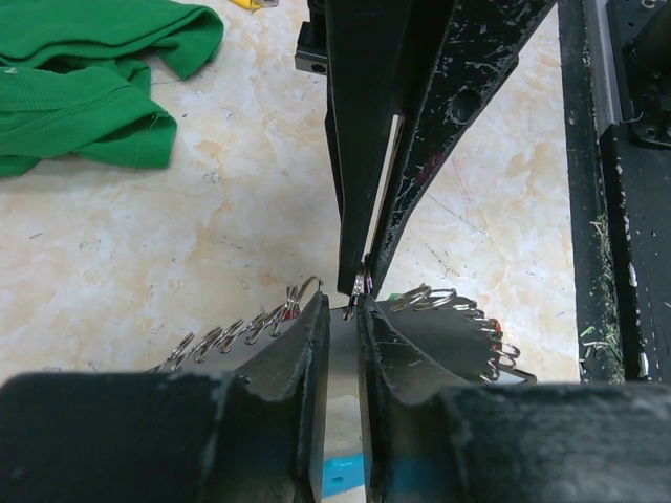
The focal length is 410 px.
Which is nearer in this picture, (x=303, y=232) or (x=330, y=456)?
(x=330, y=456)

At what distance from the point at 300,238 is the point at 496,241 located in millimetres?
139

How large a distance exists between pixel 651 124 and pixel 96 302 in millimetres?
444

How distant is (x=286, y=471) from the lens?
0.205 feet

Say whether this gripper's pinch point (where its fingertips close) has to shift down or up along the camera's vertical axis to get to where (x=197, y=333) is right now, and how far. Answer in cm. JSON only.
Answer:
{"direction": "down", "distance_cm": 3.0}

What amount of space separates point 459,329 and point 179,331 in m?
0.164

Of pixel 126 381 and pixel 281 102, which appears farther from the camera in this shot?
pixel 281 102

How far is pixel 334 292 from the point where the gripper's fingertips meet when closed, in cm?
11.6

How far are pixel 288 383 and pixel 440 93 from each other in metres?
0.082

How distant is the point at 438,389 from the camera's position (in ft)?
0.232

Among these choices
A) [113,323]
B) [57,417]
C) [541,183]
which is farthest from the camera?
[541,183]

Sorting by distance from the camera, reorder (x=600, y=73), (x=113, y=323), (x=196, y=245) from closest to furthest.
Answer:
(x=113, y=323) → (x=196, y=245) → (x=600, y=73)

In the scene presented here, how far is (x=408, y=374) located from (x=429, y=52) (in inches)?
3.08

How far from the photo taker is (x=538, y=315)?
0.889 feet

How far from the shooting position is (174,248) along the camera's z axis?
26.7 centimetres

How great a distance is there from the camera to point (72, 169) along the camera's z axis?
11.24 inches

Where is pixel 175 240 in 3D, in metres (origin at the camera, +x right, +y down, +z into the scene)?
(-0.109, -0.008, 0.270)

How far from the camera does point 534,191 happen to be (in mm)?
314

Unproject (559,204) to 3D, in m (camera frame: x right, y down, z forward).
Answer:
(0.167, -0.036, 0.311)

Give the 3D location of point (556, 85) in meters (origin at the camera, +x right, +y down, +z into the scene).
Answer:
(0.194, -0.151, 0.366)

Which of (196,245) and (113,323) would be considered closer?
(113,323)

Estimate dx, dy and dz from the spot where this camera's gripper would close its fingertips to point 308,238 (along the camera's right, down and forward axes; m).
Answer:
(-0.023, -0.028, 0.131)

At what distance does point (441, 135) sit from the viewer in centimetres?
11.6

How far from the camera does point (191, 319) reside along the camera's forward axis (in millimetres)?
249

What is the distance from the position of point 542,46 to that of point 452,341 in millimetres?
346

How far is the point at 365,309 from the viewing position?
0.127 meters

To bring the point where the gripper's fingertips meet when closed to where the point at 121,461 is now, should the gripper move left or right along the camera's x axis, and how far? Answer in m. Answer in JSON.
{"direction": "left", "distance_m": 0.017}
